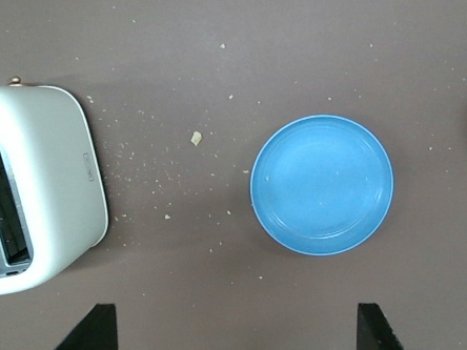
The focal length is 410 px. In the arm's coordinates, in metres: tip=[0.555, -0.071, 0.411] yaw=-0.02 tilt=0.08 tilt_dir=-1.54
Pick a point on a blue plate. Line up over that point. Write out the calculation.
Blue plate: pixel (322, 179)
Where the gripper would land: (255, 153)
Gap right in the image ≈ 0.094 m
Gap up in the image ≈ -0.038 m
Image right, in the arm's axes = (cos(yaw), sin(yaw)) = (cos(-0.02), sin(-0.02)) = (1.000, -0.020)
Image up, in the arm's axes = (-sin(yaw), cos(yaw)) = (0.020, 1.000)
Move = gap right × image right + gap up × image up = 0.094 × (1.000, -0.020) + (-0.038) × (0.020, 1.000) = (0.093, -0.040) m
New position = tip + move = (0.555, -0.071) + (0.093, -0.040) = (0.648, -0.111) m
Distance to move = √(0.093² + (-0.040)²) = 0.101 m
Lined up before the move (within 0.02 m)? 0.101 ≥ 0.02, so no
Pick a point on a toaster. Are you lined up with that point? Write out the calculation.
Toaster: pixel (19, 138)
Where the gripper would land: (255, 153)
Gap right in the image ≈ -0.236 m
Gap up in the image ≈ 0.045 m
Image right, in the arm's axes = (cos(yaw), sin(yaw)) = (cos(-0.02), sin(-0.02)) = (1.000, -0.020)
Image up, in the arm's axes = (-sin(yaw), cos(yaw)) = (0.020, 1.000)
Move = gap right × image right + gap up × image up = -0.236 × (1.000, -0.020) + 0.045 × (0.020, 1.000) = (-0.235, 0.050) m
New position = tip + move = (0.555, -0.071) + (-0.235, 0.050) = (0.320, -0.021) m
Distance to move = √((-0.235)² + 0.050²) = 0.240 m
Lined up (within 0.02 m)? 0.240 ≥ 0.02, so no
